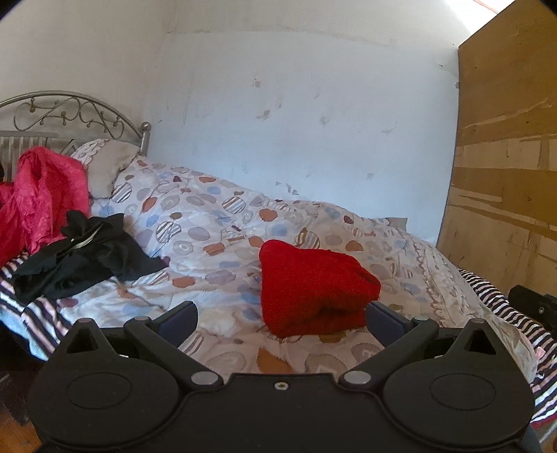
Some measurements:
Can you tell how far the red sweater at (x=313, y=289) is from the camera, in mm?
I'd estimate 387 mm.

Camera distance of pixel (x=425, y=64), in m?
Approximately 1.392 m.

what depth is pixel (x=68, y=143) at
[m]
It's roughly 1.009 m from the lens.

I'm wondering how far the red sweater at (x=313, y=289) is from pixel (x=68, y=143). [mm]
~1517 mm

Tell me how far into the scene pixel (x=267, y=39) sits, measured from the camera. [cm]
I'd say 149.9 cm.

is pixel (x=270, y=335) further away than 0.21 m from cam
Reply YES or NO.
YES

